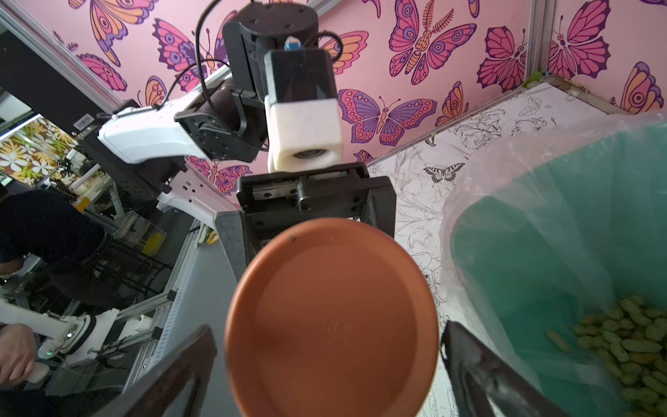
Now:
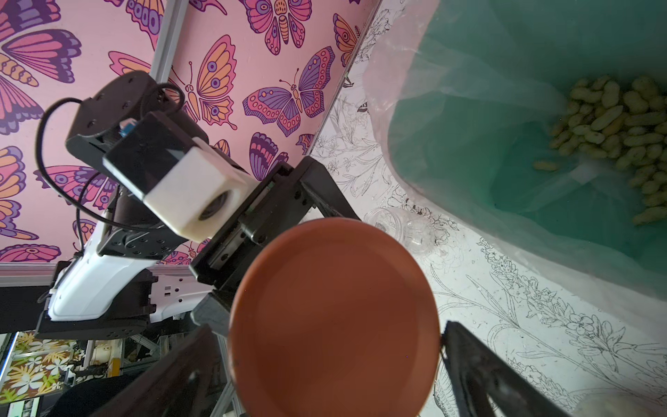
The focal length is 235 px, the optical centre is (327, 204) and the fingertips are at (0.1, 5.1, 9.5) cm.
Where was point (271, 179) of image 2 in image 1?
[347, 169]
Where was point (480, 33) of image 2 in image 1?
[589, 197]
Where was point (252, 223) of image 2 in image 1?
[308, 189]
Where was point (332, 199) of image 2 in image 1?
[383, 224]
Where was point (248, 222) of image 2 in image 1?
[306, 185]
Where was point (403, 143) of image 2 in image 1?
[468, 230]
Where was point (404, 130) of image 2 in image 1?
[476, 221]
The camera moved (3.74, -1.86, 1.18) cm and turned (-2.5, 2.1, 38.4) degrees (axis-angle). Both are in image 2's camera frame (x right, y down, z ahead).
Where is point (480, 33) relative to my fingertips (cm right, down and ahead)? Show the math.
Same point in image 1: (589, 197)
Lens distortion: small
Corrected for the turn = (589, 197) rotated by (2.5, -2.1, -38.4) degrees = (513, 32)
Parallax in x = 513 - 480 = 33 px
Pixels from centre = 513 - 327 = 186 px
Depth = (focal length * move right - pixels from centre * move ahead) / parallax = (235 * 3.74 - 186 * 1.18) / 33 = (878.9 - 219.48) / 33 = 659.42 / 33 = 20.0 cm
Right of the camera ~ 13.1 cm
Down from the camera ~ -13.6 cm
From the fingertips = (right, down, depth) - fingertips = (13.1, -13.6, 20.0) - (0.1, 5.1, 9.5) = (13.0, -18.7, 10.5) cm
Would closing now pinch that exact spot? no
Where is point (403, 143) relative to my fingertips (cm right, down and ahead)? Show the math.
Same point in image 1: (468, 230)
Lens distortion: small
Corrected for the turn = (468, 230) rotated by (2.5, -2.1, -38.4) degrees = (440, 131)
Parallax in x = 440 - 403 = 37 px
Pixels from centre = 440 - 327 = 113 px
Depth = (focal length * move right - pixels from centre * move ahead) / parallax = (235 * 3.74 - 113 * 1.18) / 37 = (878.9 - 133.34) / 37 = 745.56 / 37 = 20.2 cm
Right of the camera ~ 6.5 cm
Down from the camera ~ -4.9 cm
From the fingertips = (right, down, depth) - fingertips = (6.5, -4.9, 20.2) - (0.1, 5.1, 9.5) = (6.4, -10.0, 10.7) cm
Would closing now pinch that exact spot? no
